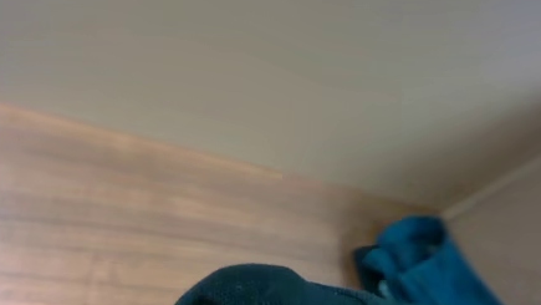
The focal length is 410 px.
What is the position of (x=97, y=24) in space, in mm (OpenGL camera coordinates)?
(-272, 201, -621)

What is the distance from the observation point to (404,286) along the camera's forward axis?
29.92 inches

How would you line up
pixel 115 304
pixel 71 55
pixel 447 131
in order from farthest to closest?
pixel 447 131 → pixel 71 55 → pixel 115 304

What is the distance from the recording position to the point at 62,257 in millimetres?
572

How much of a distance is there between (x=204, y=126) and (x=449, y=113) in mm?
518

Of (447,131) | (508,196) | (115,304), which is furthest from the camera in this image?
(508,196)

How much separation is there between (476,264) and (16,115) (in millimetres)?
1107

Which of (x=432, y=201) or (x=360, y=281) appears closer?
(x=360, y=281)

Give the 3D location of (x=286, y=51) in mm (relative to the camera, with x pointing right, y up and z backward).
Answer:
(27, 174, -709)

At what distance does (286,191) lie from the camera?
0.924m

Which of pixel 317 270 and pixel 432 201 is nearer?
pixel 317 270

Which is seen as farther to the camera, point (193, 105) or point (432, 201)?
point (432, 201)

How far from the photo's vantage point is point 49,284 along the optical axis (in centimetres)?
53.7

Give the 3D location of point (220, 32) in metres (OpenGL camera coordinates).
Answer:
(-0.082, 0.195, -0.663)

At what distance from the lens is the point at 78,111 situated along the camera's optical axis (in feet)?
2.441

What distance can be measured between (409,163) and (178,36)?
25.07 inches

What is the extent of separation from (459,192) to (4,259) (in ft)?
3.487

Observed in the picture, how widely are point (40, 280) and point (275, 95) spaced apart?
1.647 feet

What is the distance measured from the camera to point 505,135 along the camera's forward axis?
0.964m

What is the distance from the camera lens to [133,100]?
74.4 cm

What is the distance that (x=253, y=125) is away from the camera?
0.835 m

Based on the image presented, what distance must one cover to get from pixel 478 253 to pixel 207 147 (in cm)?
74.9

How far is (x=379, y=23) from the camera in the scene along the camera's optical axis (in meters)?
0.691
